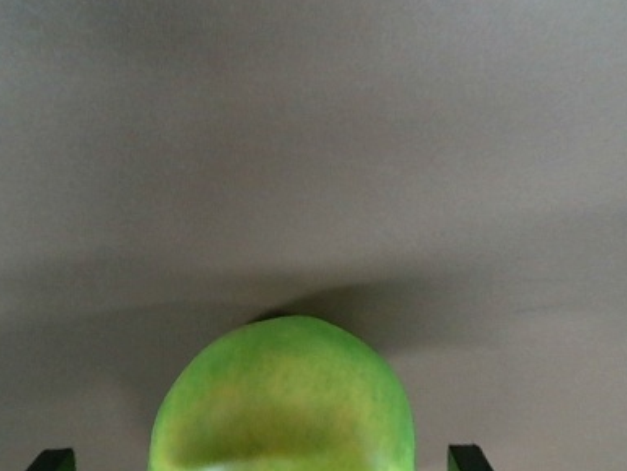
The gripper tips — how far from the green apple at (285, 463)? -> 0.6 cm
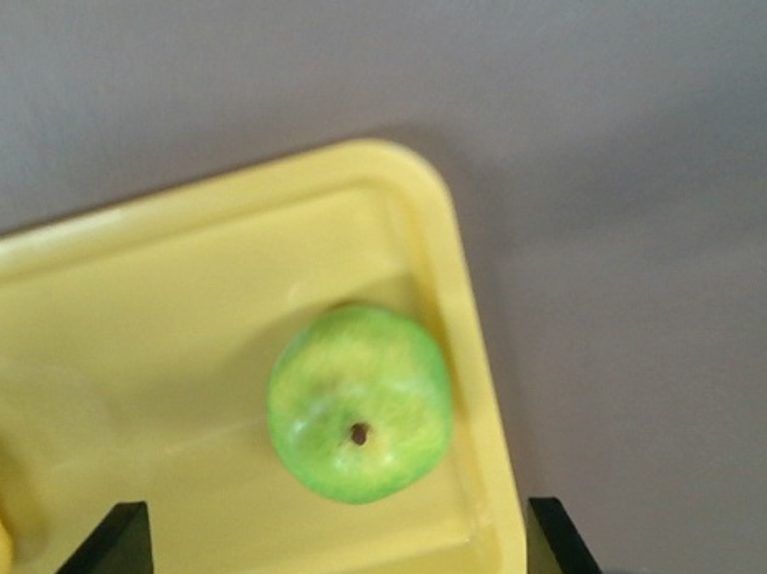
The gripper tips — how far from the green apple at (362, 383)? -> 8.9 cm
